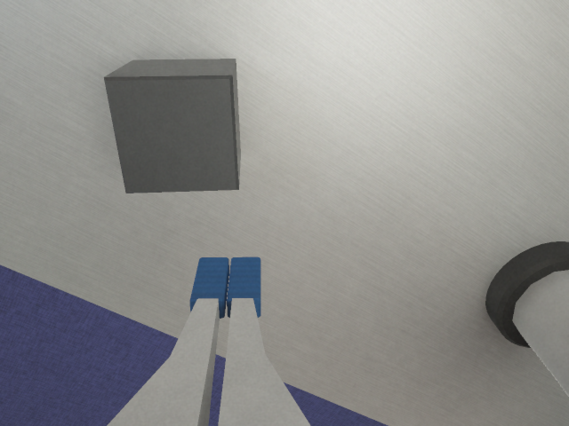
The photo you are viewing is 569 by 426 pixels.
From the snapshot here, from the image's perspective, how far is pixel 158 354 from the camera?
1597 millimetres

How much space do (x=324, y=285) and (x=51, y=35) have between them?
0.769 ft

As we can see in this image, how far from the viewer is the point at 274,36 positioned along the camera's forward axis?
0.24 metres

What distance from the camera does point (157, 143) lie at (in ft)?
0.67

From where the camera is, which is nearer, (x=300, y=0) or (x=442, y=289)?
(x=300, y=0)

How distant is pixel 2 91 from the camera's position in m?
0.24

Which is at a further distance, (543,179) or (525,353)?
(525,353)

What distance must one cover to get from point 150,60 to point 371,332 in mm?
256

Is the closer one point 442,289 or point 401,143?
point 401,143

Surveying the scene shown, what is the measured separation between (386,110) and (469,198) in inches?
3.56

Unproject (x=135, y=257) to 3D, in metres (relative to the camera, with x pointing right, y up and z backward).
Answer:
(-0.104, -0.031, -0.298)

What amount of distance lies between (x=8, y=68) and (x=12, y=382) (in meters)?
1.78

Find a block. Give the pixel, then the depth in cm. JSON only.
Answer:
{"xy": [176, 124], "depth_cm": 20.0}

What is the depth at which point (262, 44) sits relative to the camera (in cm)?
24.0

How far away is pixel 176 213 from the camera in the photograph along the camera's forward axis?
0.28m

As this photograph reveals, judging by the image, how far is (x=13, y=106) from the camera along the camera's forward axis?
9.69 inches

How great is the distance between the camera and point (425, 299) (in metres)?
0.33

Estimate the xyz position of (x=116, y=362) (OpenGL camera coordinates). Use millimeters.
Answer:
(-626, -560, -1600)
